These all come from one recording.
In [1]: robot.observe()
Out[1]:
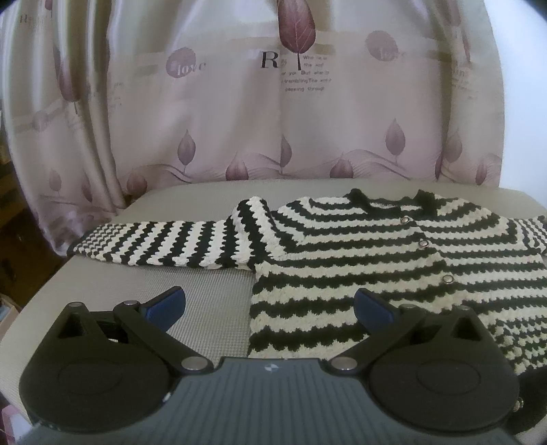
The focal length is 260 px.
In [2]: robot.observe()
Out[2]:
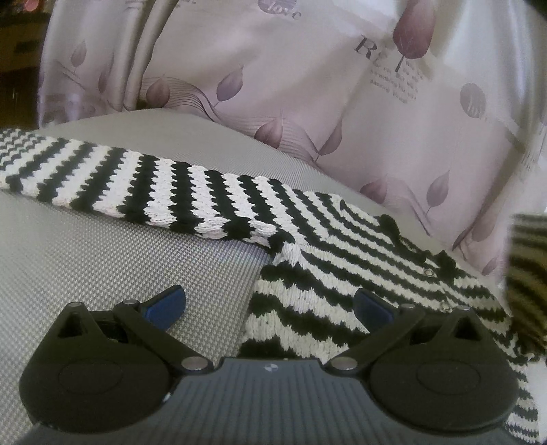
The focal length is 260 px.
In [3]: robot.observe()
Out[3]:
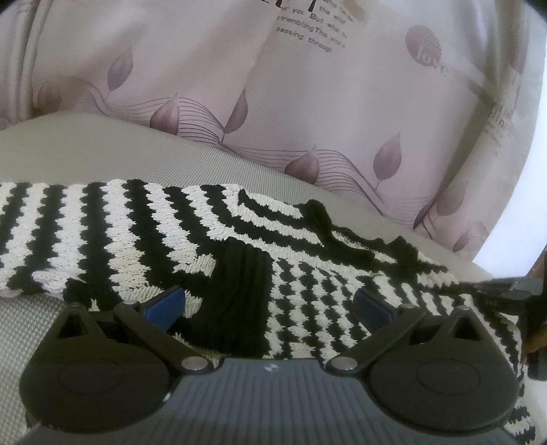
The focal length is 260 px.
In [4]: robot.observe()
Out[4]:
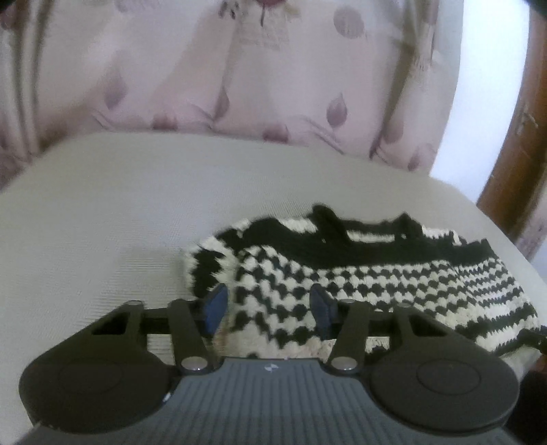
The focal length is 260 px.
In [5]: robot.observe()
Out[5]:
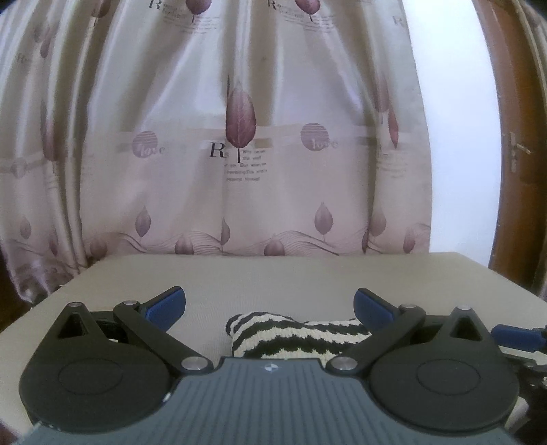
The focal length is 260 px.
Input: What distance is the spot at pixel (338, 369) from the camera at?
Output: 6.1 centimeters
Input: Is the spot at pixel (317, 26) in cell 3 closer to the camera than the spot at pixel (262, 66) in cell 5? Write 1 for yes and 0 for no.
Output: 1
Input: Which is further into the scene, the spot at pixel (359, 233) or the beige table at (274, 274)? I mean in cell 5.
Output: The spot at pixel (359, 233)
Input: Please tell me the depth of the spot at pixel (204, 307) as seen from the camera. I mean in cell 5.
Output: 40.4 centimeters
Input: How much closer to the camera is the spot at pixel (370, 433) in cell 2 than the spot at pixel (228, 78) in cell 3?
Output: 29.2 centimeters
